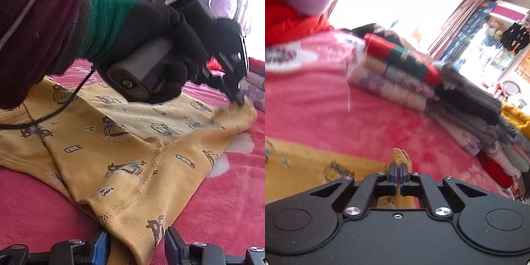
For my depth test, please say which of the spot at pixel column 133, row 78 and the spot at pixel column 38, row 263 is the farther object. spot at pixel column 133, row 78
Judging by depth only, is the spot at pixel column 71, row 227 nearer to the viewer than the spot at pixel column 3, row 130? Yes
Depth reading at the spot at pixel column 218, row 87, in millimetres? 343
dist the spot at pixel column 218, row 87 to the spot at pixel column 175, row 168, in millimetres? 177
